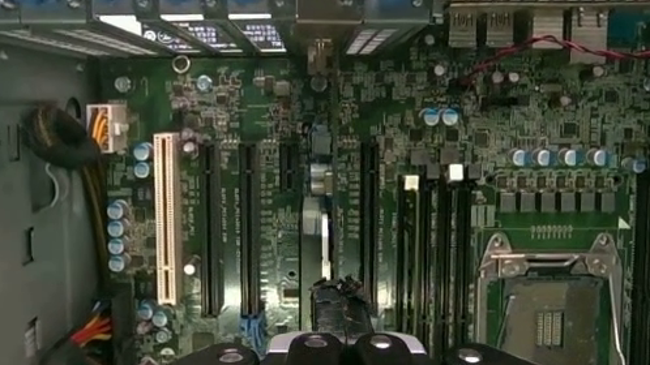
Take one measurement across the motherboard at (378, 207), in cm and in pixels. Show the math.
True size ≈ 27.1 cm
Endpoints: (110, 205), (636, 210)
Size in the image = sqrt((636 - 110)^2 + (210 - 205)^2) = 526 px
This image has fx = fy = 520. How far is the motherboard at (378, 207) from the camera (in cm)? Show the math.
Distance from the camera = focal length * true size / size in the image = 520 * 27.1 / 526 = 26.8 cm
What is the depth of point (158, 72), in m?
0.261
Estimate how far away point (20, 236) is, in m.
0.202
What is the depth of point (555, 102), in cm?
26.1
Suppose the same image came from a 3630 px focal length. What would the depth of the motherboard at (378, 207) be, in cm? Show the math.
Distance from the camera = focal length * true size / size in the image = 3630 * 27.1 / 526 = 187.0 cm
